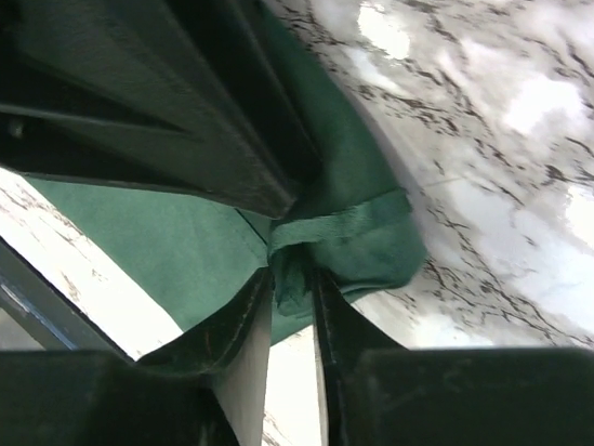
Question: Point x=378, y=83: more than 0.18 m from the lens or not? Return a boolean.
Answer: false

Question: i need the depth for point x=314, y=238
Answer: approx. 0.128 m

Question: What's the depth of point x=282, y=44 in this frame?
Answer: approx. 0.122 m

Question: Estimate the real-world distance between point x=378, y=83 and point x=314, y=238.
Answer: approx. 0.048 m

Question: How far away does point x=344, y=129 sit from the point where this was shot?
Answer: approx. 0.122 m

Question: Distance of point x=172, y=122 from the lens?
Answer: approx. 0.103 m

